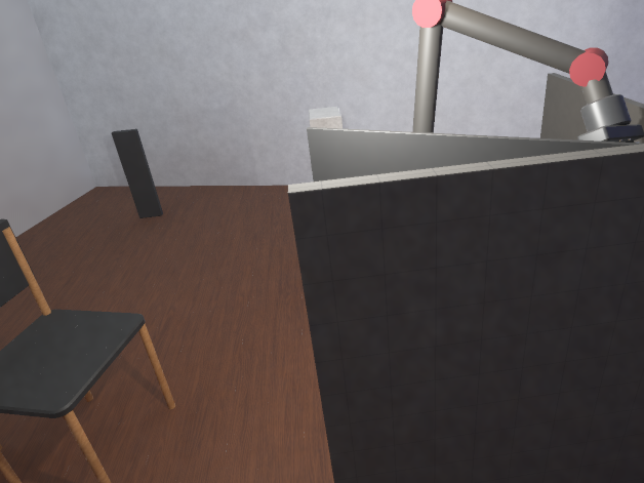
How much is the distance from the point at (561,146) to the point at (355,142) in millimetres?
340 mm or so.
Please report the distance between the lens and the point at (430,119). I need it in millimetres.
939 mm.
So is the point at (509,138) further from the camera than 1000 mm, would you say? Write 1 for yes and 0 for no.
0
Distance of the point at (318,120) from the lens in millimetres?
It's about 2154 mm away.
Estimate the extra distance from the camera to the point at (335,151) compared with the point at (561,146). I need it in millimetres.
I'd say 184 mm.
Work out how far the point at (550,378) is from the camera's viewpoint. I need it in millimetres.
I'd estimate 587 mm.
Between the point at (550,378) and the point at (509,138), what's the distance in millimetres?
355 mm
